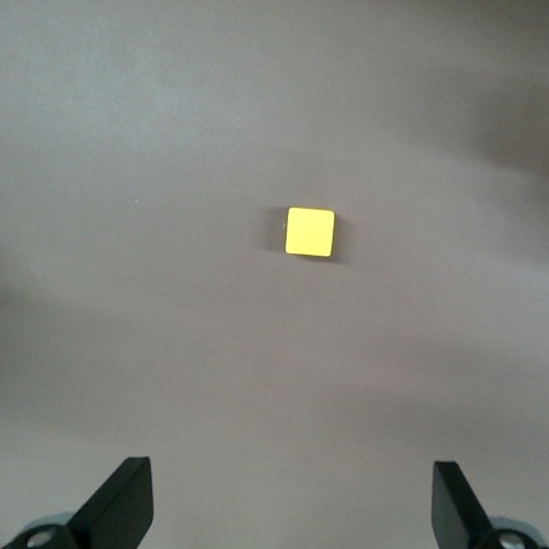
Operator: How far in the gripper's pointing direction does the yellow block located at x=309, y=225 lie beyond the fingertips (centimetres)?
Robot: 37.2 centimetres more.
